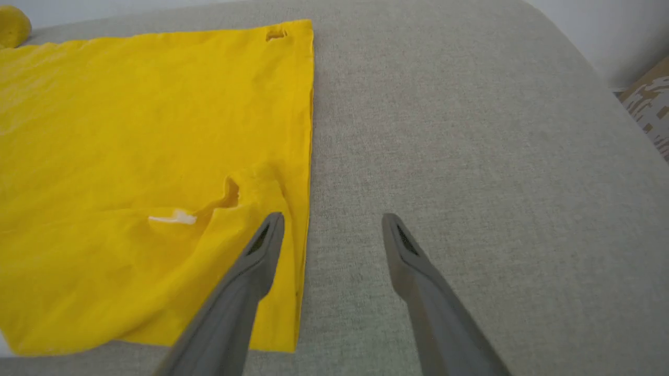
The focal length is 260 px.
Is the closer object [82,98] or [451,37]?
[82,98]

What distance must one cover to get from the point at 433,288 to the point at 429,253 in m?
0.079

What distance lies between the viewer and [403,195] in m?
0.160

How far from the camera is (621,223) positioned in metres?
0.159

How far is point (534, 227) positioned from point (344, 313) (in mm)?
127

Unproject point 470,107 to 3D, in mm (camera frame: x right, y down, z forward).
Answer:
(106, -62, 198)

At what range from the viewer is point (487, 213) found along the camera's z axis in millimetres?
158

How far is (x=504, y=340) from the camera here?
5.15 inches

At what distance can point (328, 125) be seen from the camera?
0.184m

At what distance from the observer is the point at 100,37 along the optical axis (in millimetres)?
252

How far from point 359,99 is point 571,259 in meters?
0.172

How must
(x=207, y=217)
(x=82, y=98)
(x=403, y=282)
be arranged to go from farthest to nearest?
1. (x=82, y=98)
2. (x=207, y=217)
3. (x=403, y=282)

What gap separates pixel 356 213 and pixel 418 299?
84 millimetres

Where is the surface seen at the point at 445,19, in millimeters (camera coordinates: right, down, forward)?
(119, -179, 269)

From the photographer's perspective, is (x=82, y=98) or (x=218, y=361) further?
(x=82, y=98)

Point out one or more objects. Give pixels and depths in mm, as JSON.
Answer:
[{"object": "garment", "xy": [130, 156], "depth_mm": 166}]

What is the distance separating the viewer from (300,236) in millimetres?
143

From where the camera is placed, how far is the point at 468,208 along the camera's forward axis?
159mm
